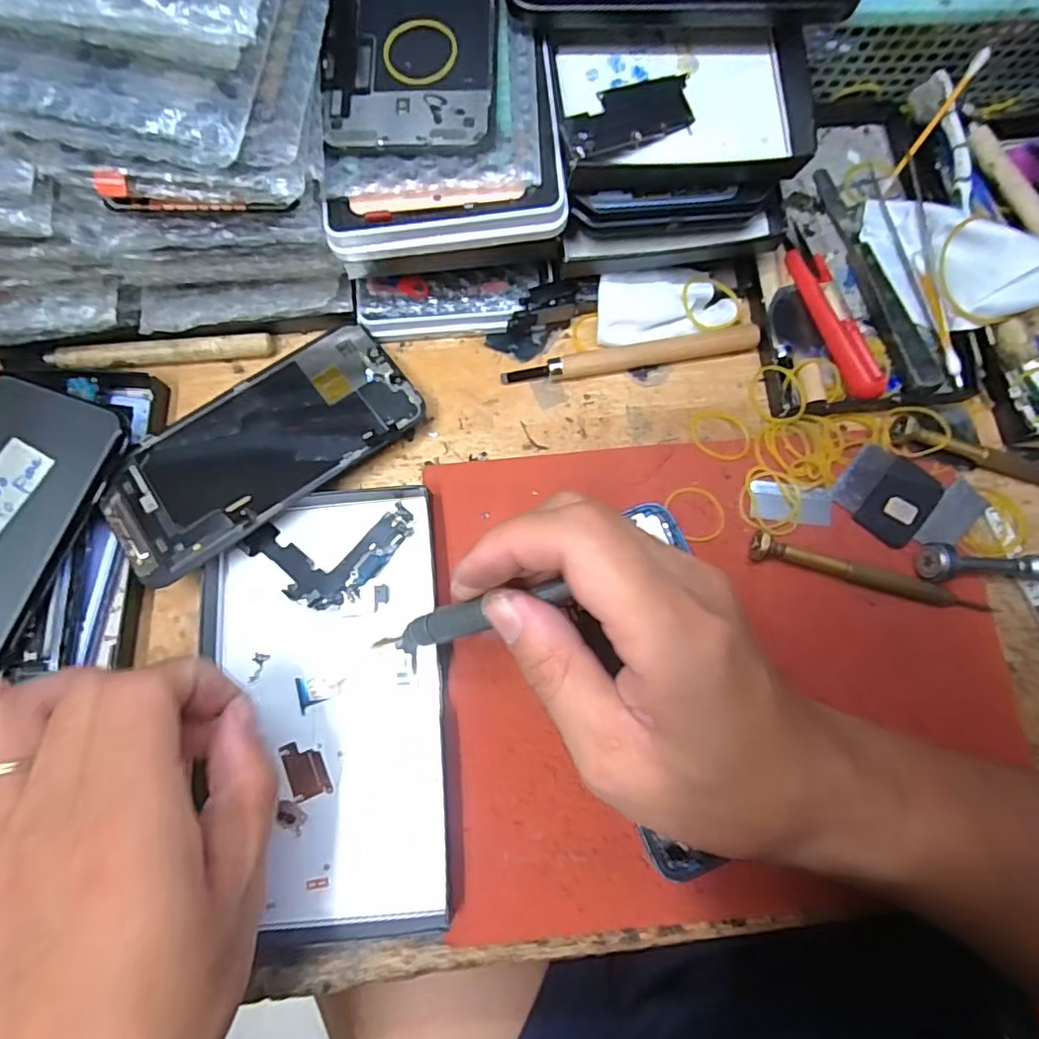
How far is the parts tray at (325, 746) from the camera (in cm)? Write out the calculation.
Opposite edges: (313, 494), (353, 940)
Real span parallel to the image plane: about 19.6 cm
Apparent span = sqrt((353 - 313)^2 + (940 - 494)^2) = 448 px
Focal length: about 580 px
Distance from the camera = focal length * real span / apparent span = 580 * 19.6 / 448 = 25.4 cm
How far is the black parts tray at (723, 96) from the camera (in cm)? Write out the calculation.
Opposite edges: (560, 121), (814, 106)
Real span parallel to the image plane: about 10.7 cm
Apparent span = sqrt((814 - 560)^2 + (121 - 106)^2) = 254 px
Distance from the camera = focal length * real span / apparent span = 580 * 10.7 / 254 = 24.4 cm
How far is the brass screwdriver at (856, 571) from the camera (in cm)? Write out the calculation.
Opposite edges: (751, 539), (991, 611)
Real span parallel to the image plane: about 11.3 cm
Apparent span = sqrt((991 - 751)^2 + (611 - 539)^2) = 251 px
Distance from the camera = focal length * real span / apparent span = 580 * 11.3 / 251 = 26.1 cm
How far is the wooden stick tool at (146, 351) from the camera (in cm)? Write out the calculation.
Opposite edges: (45, 361), (277, 345)
Real span parallel to the image plane: about 11.4 cm
Apparent span = sqrt((277 - 45)^2 + (361 - 345)^2) = 233 px
Distance from the camera = focal length * real span / apparent span = 580 * 11.4 / 233 = 28.4 cm
